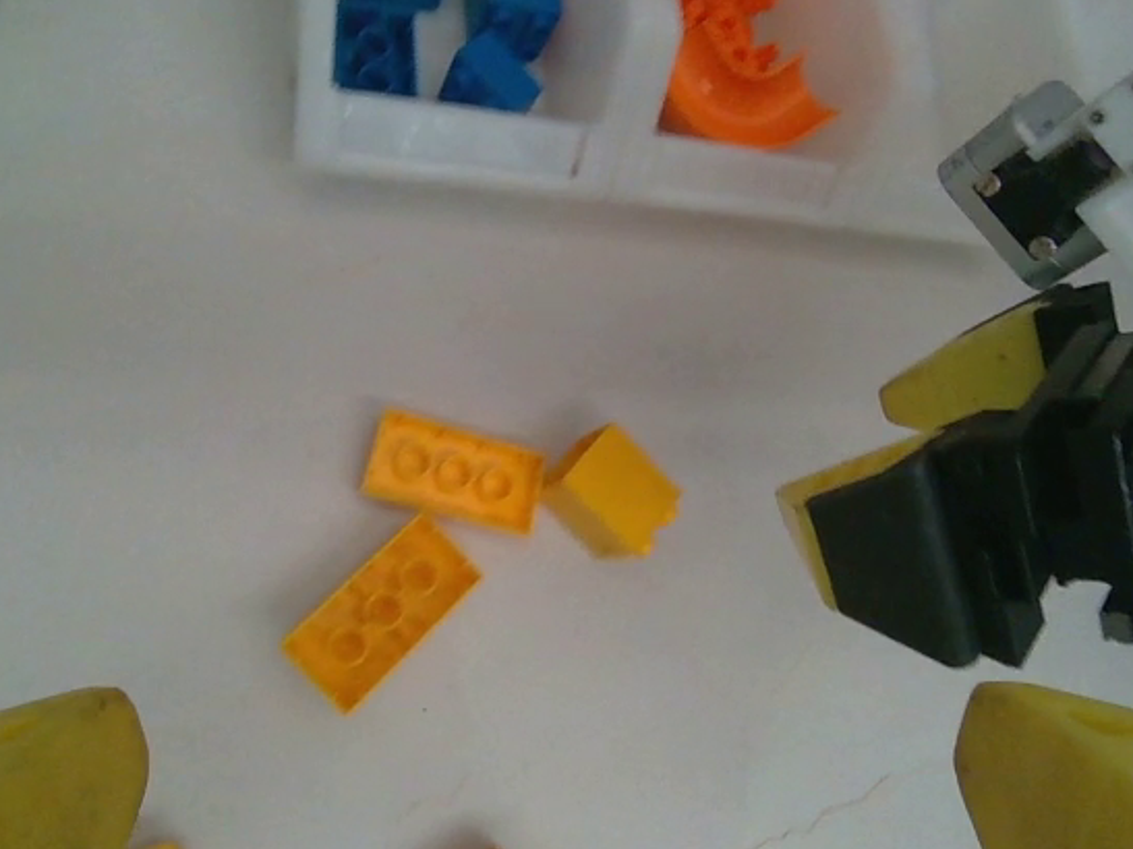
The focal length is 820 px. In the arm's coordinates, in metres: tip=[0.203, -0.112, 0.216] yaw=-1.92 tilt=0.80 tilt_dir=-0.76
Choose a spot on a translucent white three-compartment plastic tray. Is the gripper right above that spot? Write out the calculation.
Translucent white three-compartment plastic tray: pixel (922, 27)
Going straight down, the gripper lands at: (332, 681)
Gap right in the image ≈ 0.217 m
Gap up in the image ≈ 0.258 m
Image right, in the arm's axes = (cos(yaw), sin(yaw)) = (cos(-1.92), sin(-1.92)) = (-0.342, -0.940)
Image up, in the arm's axes = (-sin(yaw), cos(yaw)) = (0.940, -0.342)
Move = gap right × image right + gap up × image up = 0.217 × (-0.342, -0.940) + 0.258 × (0.940, -0.342) = (0.168, -0.292) m
Goal = tip + move = (0.203, -0.112) + (0.168, -0.292) = (0.371, -0.404) m
Distance to move = √(0.168² + (-0.292)²) = 0.337 m
Lined up (within 0.02 m)? 0.337 ≥ 0.02, so no
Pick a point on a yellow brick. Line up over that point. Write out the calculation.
Yellow brick: pixel (394, 601)
Going straight down, the gripper lands at: (332, 681)
Gap right in the image ≈ 0.019 m
Gap up in the image ≈ 0.025 m
Image right, in the arm's axes = (cos(yaw), sin(yaw)) = (cos(-1.92), sin(-1.92)) = (-0.342, -0.940)
Image up, in the arm's axes = (-sin(yaw), cos(yaw)) = (0.940, -0.342)
Move = gap right × image right + gap up × image up = 0.019 × (-0.342, -0.940) + 0.025 × (0.940, -0.342) = (0.017, -0.026) m
Goal = tip + move = (0.203, -0.112) + (0.017, -0.026) = (0.220, -0.138) m
Distance to move = √(0.017² + (-0.026)²) = 0.031 m
Lined up to begin with (within 0.02 m)? 0.031 ≥ 0.02, so no
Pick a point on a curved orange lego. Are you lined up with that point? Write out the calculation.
Curved orange lego: pixel (730, 94)
Going straight down, the gripper lands at: (332, 681)
Gap right in the image ≈ 0.145 m
Gap up in the image ≈ 0.233 m
Image right, in the arm's axes = (cos(yaw), sin(yaw)) = (cos(-1.92), sin(-1.92)) = (-0.342, -0.940)
Image up, in the arm's axes = (-sin(yaw), cos(yaw)) = (0.940, -0.342)
Move = gap right × image right + gap up × image up = 0.145 × (-0.342, -0.940) + 0.233 × (0.940, -0.342) = (0.169, -0.216) m
Goal = tip + move = (0.203, -0.112) + (0.169, -0.216) = (0.372, -0.328) m
Distance to move = √(0.169² + (-0.216)²) = 0.274 m
Lined up (within 0.02 m)? 0.274 ≥ 0.02, so no
